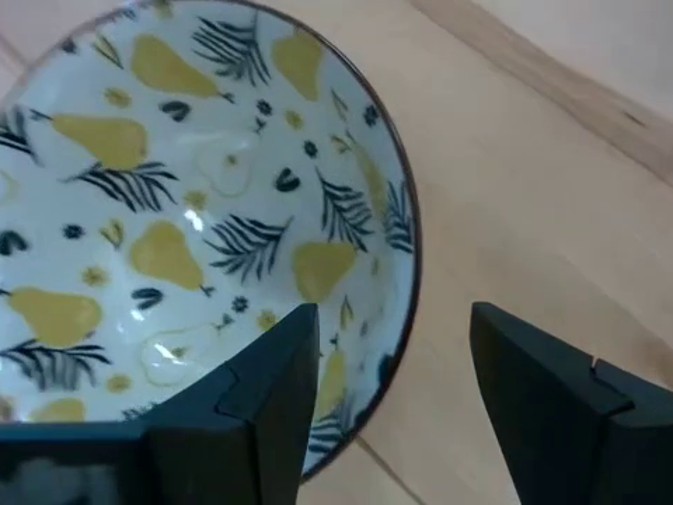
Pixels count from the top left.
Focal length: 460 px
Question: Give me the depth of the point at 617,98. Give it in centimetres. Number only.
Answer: 13.0

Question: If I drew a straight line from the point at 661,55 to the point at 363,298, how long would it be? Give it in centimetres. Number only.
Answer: 11.2

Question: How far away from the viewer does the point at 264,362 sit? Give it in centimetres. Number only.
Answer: 7.5

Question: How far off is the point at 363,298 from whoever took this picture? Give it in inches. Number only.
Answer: 4.9

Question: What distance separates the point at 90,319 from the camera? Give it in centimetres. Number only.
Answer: 14.2

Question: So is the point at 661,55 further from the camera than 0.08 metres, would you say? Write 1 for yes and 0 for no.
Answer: 1

